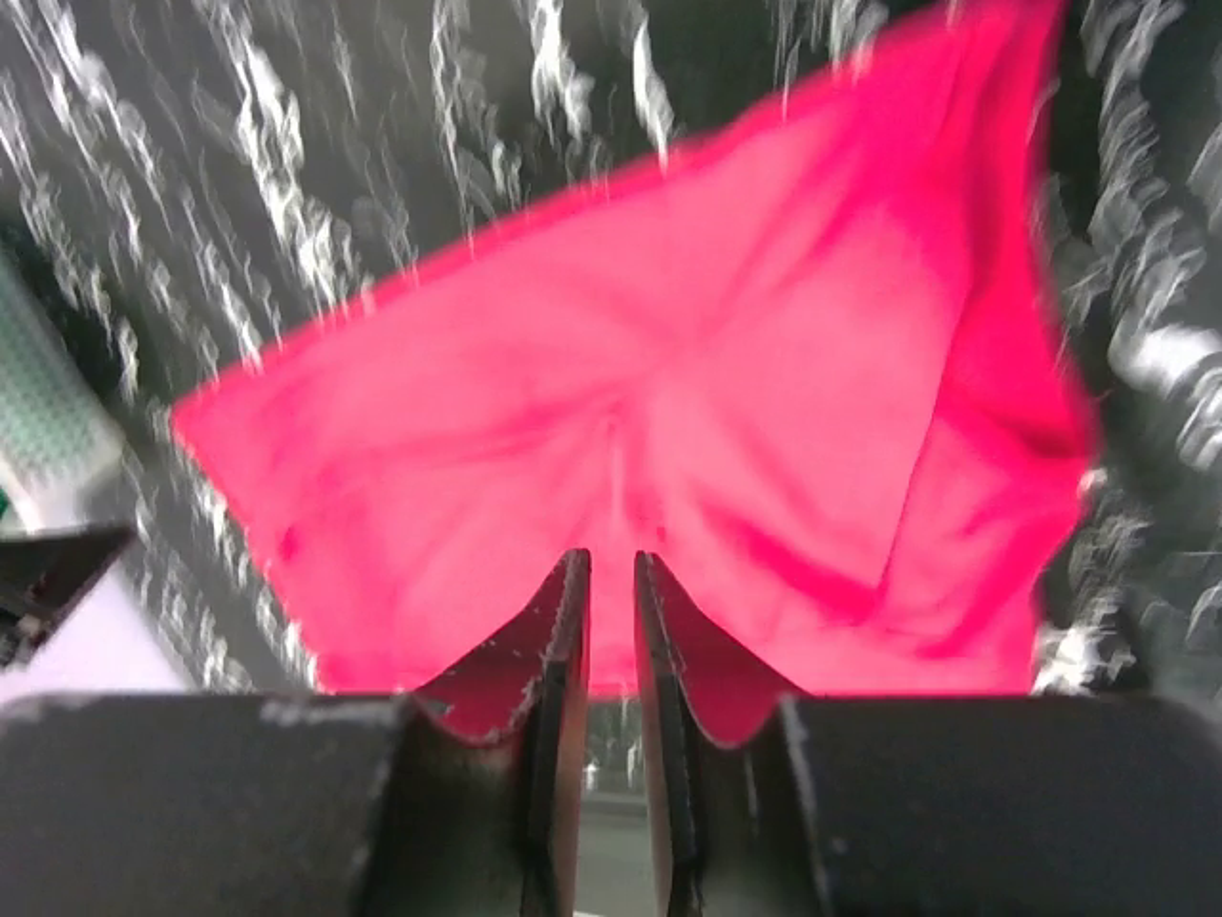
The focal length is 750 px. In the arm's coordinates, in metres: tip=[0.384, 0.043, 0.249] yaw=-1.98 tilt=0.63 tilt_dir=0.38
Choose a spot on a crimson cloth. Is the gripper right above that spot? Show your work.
Crimson cloth: pixel (757, 358)
Spot straight below the gripper: (850, 311)
Offset right in the image ≈ -0.041 m
Offset up in the image ≈ -0.028 m
Image right, in the arm's axes = (cos(yaw), sin(yaw)) = (cos(-1.98), sin(-1.98)) = (-0.398, -0.917)
Image up, in the arm's axes = (-sin(yaw), cos(yaw)) = (0.917, -0.398)
Move = offset right * image right + offset up * image up = -0.041 * (-0.398, -0.917) + (-0.028) * (0.917, -0.398) = (-0.009, 0.049) m
New position = tip + move = (0.384, 0.043) + (-0.009, 0.049) = (0.375, 0.092) m
Distance to move = sqrt((-0.009)^2 + 0.049^2) = 0.050 m
Lined up (within 0.02 m)? 0.050 >= 0.02, so no
